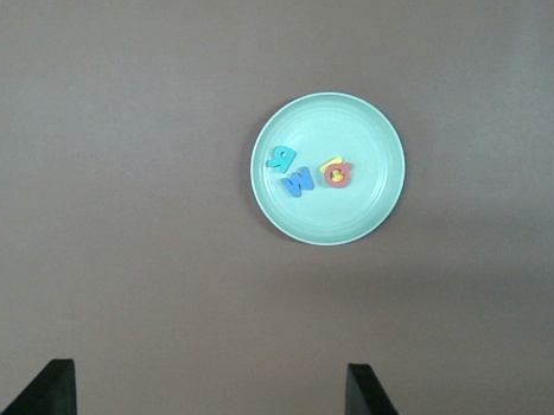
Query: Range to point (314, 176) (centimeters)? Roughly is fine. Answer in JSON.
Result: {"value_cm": 63}
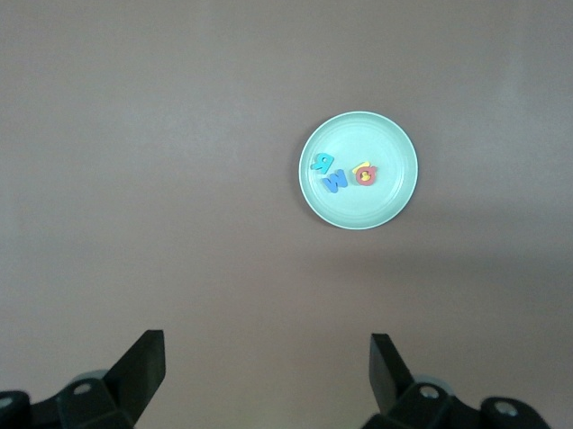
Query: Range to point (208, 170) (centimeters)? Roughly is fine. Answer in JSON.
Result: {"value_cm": 63}
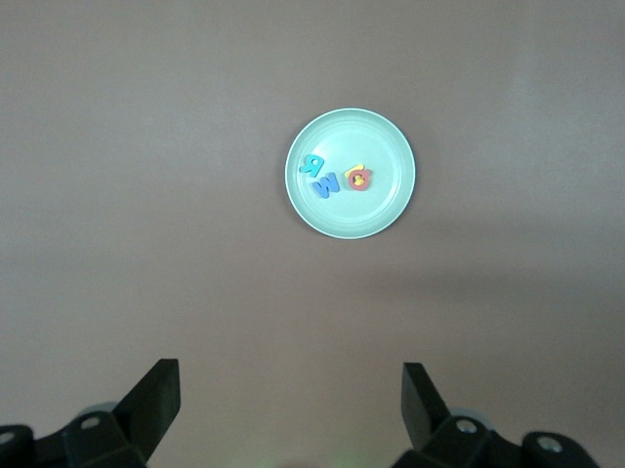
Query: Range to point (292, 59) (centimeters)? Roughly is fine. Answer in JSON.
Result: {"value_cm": 59}
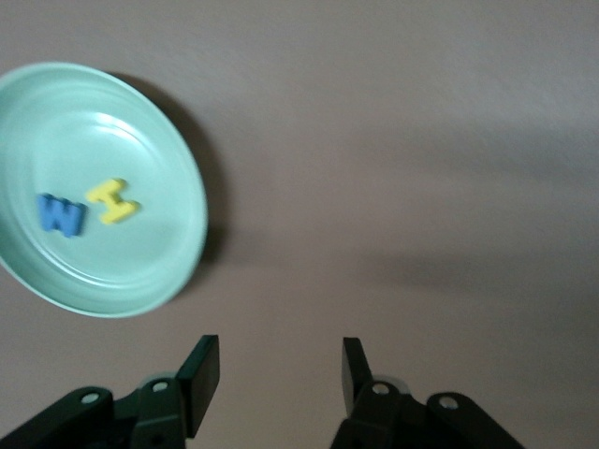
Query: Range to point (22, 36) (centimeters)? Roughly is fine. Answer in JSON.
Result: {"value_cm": 27}
